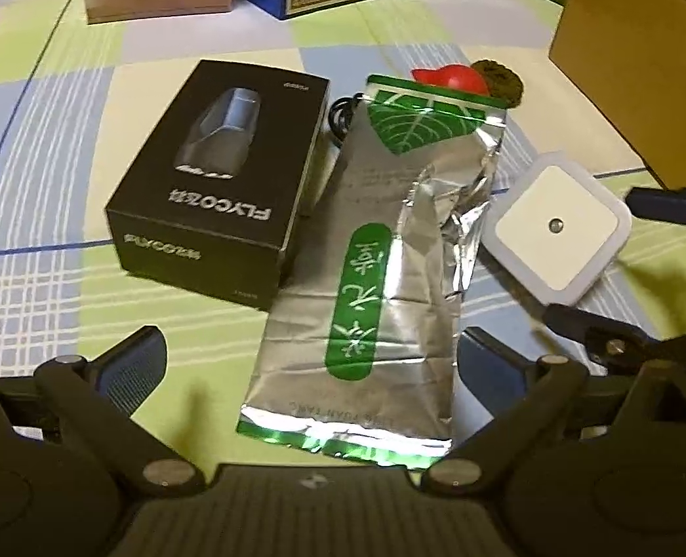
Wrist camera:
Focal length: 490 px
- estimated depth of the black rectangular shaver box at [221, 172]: 20 centimetres
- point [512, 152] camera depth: 31 centimetres
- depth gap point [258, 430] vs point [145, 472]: 12 centimetres
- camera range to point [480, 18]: 43 centimetres
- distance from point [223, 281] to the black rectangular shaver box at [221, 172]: 5 centimetres
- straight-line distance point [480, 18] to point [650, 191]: 32 centimetres
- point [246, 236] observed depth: 19 centimetres
